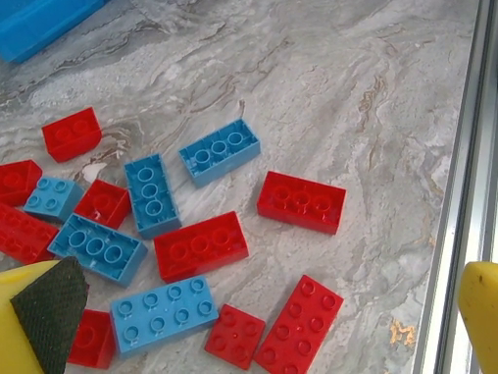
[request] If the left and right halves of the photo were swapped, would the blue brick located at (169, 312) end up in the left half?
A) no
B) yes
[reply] A
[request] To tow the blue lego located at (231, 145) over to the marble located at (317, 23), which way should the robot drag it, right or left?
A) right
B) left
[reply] A
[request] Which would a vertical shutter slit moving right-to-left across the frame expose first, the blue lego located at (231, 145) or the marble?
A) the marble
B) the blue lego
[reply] A
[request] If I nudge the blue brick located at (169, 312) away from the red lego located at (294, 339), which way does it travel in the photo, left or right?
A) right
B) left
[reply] B
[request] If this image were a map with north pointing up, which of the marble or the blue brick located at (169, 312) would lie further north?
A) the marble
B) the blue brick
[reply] A
